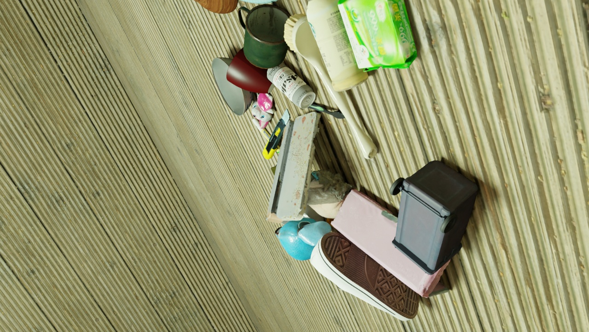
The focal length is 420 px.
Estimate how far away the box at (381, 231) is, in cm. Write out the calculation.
Edge pixels: (341, 204), (439, 281)
Real span across the line of sight ≈ 23.5 cm
Span in pixels = sqrt((439 - 341)^2 + (281 - 204)^2) = 125 px
Distance from the camera = focal length * real span / span in pixels = 420 * 23.5 / 125 = 79.0 cm
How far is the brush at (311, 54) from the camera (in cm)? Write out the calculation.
Edge pixels: (289, 17), (365, 158)
Real span across the line of sight ≈ 26.7 cm
Span in pixels = sqrt((365 - 289)^2 + (158 - 17)^2) = 160 px
Distance from the camera = focal length * real span / span in pixels = 420 * 26.7 / 160 = 70.1 cm
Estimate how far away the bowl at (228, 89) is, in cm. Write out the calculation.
Edge pixels: (214, 58), (246, 109)
Real span across the line of sight ≈ 14.4 cm
Span in pixels = sqrt((246 - 214)^2 + (109 - 58)^2) = 60 px
Distance from the camera = focal length * real span / span in pixels = 420 * 14.4 / 60 = 100.8 cm
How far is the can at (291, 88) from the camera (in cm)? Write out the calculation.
Edge pixels: (269, 68), (310, 105)
Real span across the line of sight ≈ 10.7 cm
Span in pixels = sqrt((310 - 269)^2 + (105 - 68)^2) = 55 px
Distance from the camera = focal length * real span / span in pixels = 420 * 10.7 / 55 = 81.7 cm
